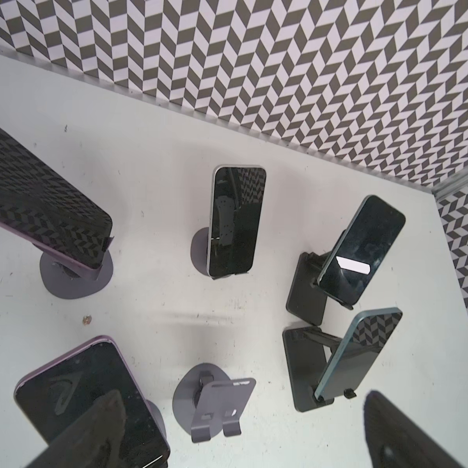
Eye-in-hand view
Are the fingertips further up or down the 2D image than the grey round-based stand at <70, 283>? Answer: The fingertips are further down in the 2D image.
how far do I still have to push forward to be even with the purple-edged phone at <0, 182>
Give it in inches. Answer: 6.3 inches ahead.
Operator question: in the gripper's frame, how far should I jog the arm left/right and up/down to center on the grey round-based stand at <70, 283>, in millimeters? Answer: Go 217 millimeters left and 107 millimeters down.
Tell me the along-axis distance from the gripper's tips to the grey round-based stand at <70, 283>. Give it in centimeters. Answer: That'd be 23.1 centimeters.
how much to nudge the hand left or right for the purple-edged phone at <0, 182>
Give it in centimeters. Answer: My estimate is 19.7 centimeters left.
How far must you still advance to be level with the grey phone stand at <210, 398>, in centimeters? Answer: Around 11.8 centimeters to go.
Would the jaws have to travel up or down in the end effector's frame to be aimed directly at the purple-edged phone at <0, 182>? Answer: It's up in the gripper's frame.
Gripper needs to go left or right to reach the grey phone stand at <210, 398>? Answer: Left!
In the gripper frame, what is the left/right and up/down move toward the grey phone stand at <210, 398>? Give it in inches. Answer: Move 0.9 inches left and 6.6 inches down.
